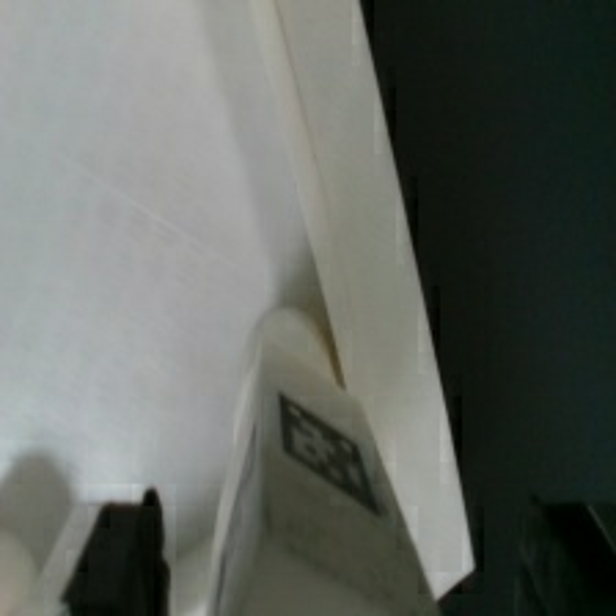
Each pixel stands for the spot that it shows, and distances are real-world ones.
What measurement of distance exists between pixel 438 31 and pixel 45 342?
0.14 m

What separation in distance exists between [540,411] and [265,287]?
4.21 inches

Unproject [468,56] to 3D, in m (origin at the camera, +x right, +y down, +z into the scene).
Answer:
(0.053, -0.047, 0.147)

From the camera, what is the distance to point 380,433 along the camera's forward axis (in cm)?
13.3

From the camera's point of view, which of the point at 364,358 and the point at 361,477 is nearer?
the point at 361,477

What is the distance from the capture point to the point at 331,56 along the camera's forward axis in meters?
0.12

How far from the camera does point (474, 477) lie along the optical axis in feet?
0.55

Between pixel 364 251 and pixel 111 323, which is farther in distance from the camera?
pixel 111 323

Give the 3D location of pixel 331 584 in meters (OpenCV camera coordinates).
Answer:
(0.003, 0.023, 0.064)

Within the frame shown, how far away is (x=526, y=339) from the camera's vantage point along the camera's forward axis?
16.1cm

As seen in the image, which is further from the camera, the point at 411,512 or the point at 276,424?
the point at 411,512

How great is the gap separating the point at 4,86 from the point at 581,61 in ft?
0.62

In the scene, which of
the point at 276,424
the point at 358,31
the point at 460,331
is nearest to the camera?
the point at 276,424

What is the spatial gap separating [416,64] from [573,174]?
6.1 cm

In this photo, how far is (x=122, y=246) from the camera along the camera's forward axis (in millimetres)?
144

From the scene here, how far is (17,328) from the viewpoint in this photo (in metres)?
0.14

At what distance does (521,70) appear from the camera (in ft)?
0.49

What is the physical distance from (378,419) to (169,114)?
0.09 m

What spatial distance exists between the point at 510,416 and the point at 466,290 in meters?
0.03

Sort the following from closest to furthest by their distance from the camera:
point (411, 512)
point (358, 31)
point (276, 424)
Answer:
point (276, 424)
point (358, 31)
point (411, 512)

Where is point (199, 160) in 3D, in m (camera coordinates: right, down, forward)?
(-0.037, -0.026, 0.143)

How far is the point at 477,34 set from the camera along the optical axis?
0.479 feet

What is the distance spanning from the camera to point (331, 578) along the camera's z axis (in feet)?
0.21
